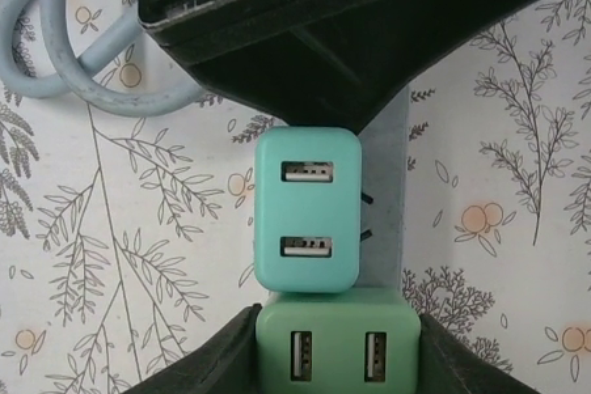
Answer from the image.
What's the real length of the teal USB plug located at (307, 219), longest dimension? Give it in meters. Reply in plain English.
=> It's 0.039 m long.
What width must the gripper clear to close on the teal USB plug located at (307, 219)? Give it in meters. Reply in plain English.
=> That'd be about 0.025 m.
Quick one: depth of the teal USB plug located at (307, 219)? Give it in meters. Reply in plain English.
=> About 0.122 m.
